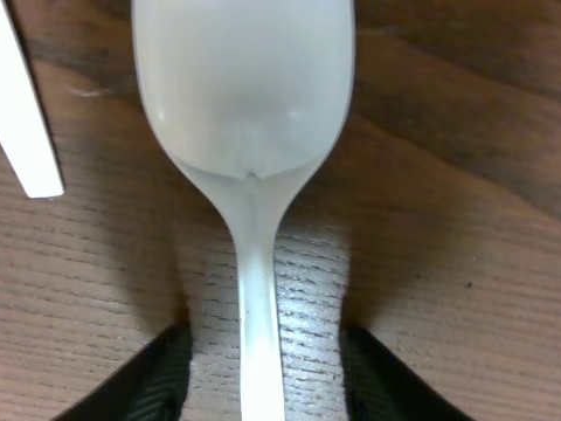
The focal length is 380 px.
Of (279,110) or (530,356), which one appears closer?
(279,110)

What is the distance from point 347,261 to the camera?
87mm

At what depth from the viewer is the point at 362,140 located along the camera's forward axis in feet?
0.248

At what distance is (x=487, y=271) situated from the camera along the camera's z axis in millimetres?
90

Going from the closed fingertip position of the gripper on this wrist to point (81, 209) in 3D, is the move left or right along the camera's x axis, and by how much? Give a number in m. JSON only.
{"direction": "left", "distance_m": 0.037}

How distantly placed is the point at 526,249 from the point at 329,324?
0.157ft

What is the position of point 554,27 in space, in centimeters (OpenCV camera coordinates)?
(4.8, -3.2, 6.8)

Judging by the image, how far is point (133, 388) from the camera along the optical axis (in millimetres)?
62

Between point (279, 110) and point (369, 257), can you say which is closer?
point (279, 110)

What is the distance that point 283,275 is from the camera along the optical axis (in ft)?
0.289

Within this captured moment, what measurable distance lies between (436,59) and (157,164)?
2.23 inches

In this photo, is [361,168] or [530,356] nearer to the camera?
[361,168]

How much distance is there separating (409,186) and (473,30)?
3.0 cm

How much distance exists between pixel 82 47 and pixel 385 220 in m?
0.068

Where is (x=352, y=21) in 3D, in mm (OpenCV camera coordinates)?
(12, -32, 65)

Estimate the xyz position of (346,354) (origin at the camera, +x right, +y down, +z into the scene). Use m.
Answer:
(0.015, 0.032, 0.086)

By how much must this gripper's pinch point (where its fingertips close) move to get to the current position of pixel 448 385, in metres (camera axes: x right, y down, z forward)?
(0.051, 0.014, 0.010)

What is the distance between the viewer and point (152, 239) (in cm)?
8.3

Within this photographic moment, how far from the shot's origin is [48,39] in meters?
0.066

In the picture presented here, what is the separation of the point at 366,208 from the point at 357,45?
1.28 inches

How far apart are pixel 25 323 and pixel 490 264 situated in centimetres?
11.4

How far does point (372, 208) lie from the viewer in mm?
82

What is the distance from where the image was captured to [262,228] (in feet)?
0.261

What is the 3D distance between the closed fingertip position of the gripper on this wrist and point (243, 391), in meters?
0.016
